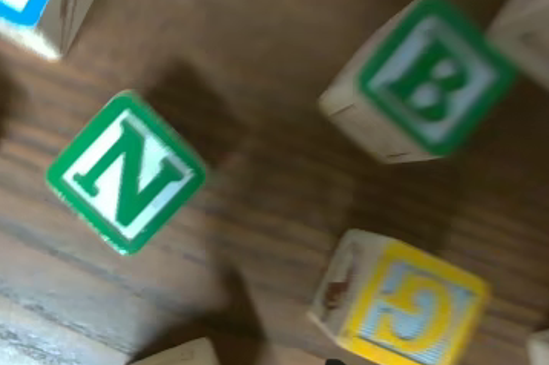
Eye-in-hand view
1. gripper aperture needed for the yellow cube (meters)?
0.041 metres
